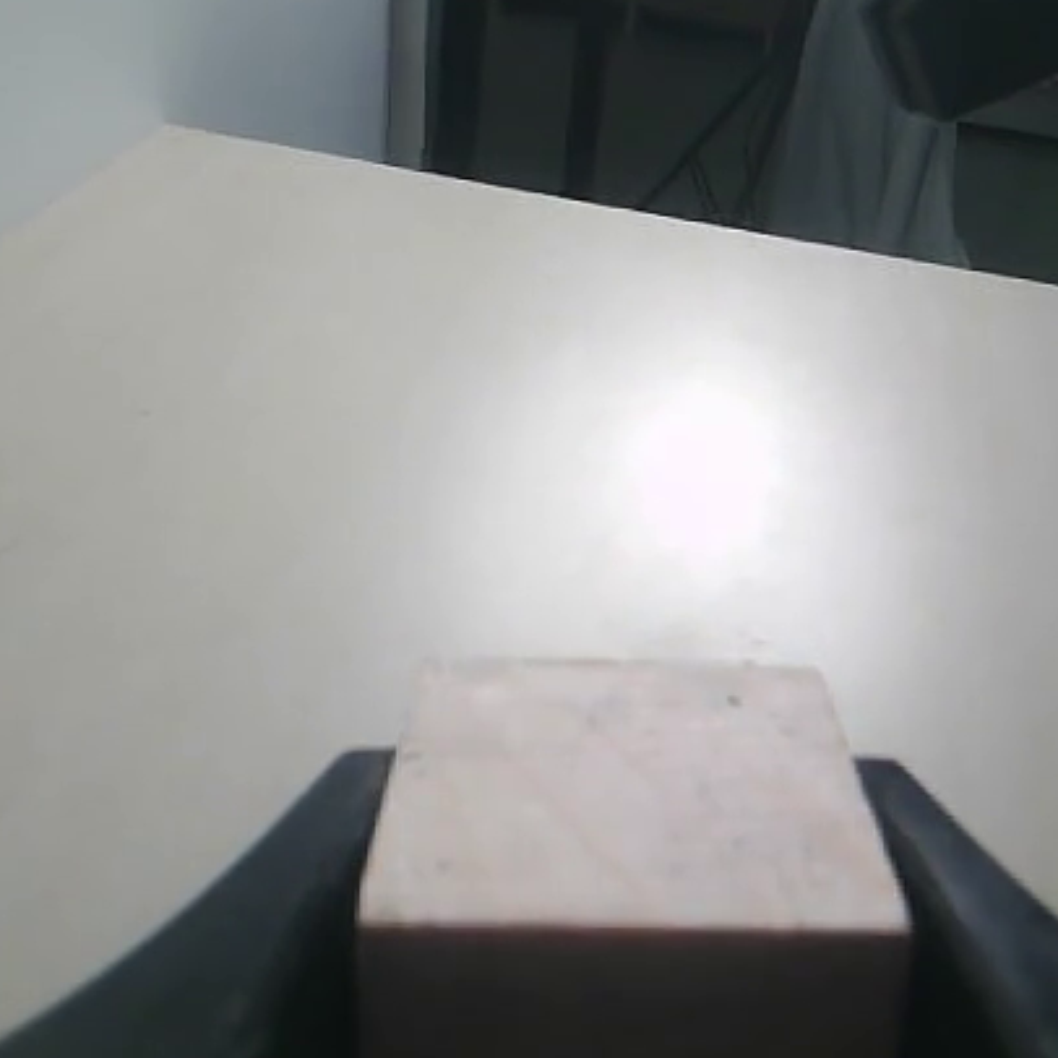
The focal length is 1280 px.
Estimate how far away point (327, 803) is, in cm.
10.3
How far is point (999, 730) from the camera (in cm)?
46.9
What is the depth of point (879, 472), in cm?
61.0
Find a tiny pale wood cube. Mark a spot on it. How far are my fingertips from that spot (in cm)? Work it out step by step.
Where the fingertips would meet: at (635, 849), depth: about 12.0 cm
Tiny pale wood cube: at (631, 942), depth: about 8.5 cm
Ahead = object depth - fingertip depth = 8.5 - 12.0 = -3.5 cm
Right of the fingertips: about -0.1 cm
Down from the fingertips: about -0.3 cm
Distance = sqrt(ahead^2 + right^2 + down^2) = sqrt((-3.5)^2 + (-0.1)^2 + (-0.3)^2) = 3.5 cm
